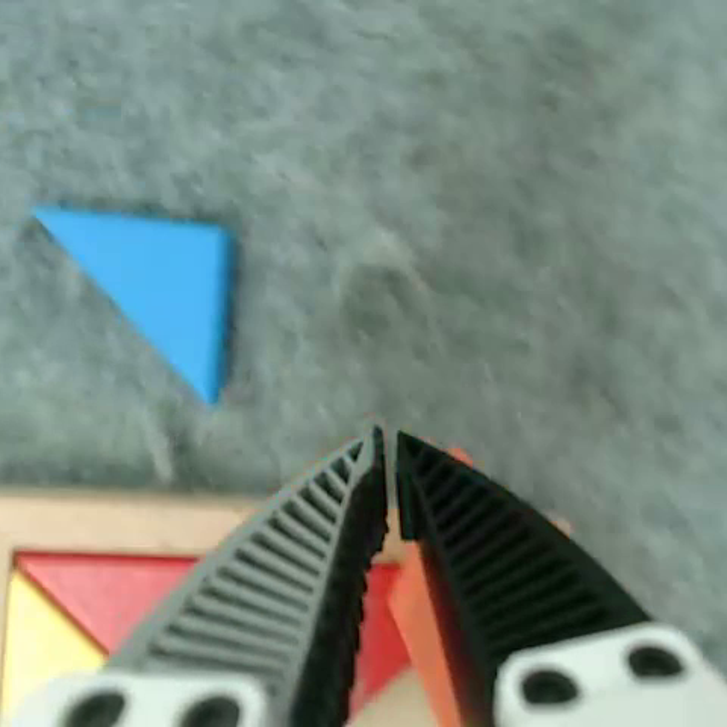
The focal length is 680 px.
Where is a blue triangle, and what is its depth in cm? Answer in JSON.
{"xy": [159, 279], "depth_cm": 13.1}
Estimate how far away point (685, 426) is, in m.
0.169
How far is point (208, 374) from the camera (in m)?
0.134
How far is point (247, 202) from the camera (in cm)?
14.2
